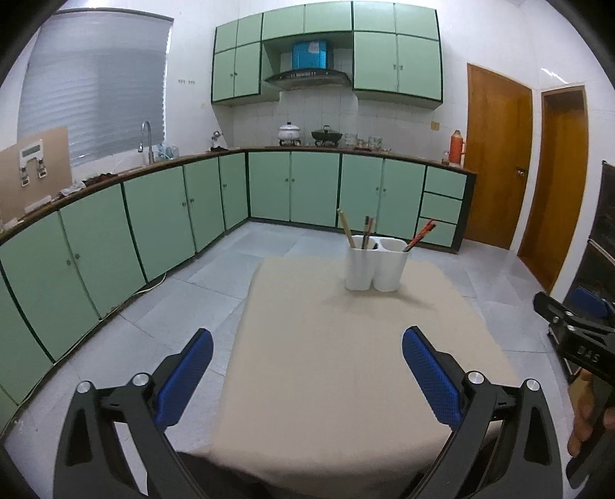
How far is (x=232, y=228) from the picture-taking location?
7.387 ft

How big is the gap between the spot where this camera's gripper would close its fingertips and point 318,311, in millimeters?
392

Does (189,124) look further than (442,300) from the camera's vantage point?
Yes

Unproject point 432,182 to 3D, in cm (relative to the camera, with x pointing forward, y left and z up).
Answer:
(169.4, -104.0, 65.6)

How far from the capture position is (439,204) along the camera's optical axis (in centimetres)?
175.3

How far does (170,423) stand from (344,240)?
208.0 centimetres

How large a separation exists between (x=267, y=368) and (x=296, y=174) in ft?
6.416

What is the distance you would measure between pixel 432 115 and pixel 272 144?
182.7 centimetres

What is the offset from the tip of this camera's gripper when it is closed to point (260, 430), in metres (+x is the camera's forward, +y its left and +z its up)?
(0.143, 0.068, -0.213)

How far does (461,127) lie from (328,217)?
175.3 centimetres

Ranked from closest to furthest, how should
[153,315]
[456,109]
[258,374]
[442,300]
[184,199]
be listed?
[258,374]
[442,300]
[153,315]
[184,199]
[456,109]

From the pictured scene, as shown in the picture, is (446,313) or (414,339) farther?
(446,313)

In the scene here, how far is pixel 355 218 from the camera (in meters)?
2.090

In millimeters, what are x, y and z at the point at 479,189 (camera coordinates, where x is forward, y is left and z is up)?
(1972, -1860, 777)

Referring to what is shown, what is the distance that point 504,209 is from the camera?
1.926 m

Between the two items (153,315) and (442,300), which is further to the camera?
(153,315)

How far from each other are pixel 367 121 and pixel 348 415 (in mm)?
2510

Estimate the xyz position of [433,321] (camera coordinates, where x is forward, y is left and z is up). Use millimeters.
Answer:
(480, -293, -139)

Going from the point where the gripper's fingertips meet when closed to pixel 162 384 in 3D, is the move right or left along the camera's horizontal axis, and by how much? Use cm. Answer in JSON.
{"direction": "left", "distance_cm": 5.8}

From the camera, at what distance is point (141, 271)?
1.247m

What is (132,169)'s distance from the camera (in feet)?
4.055

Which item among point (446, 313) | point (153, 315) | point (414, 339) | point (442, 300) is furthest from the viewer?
point (153, 315)

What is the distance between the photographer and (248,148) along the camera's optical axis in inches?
82.01

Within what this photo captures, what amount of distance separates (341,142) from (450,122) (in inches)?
47.19

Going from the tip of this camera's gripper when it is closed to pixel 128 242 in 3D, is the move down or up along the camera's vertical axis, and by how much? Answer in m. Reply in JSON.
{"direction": "up", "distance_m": 0.148}

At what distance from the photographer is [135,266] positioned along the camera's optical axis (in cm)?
119.4

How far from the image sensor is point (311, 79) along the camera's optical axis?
172.5 cm
